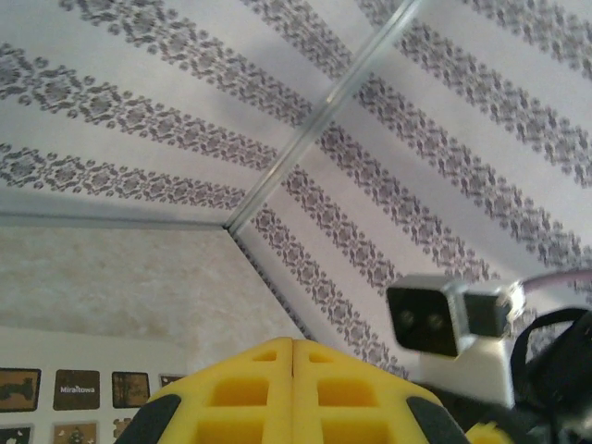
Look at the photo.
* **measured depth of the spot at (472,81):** 70.6 centimetres
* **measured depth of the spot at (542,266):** 63.6 centimetres
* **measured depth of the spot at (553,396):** 21.9 centimetres
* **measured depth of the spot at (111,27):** 46.6 centimetres
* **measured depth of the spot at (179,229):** 80.8 centimetres
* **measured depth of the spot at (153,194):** 73.4 centimetres
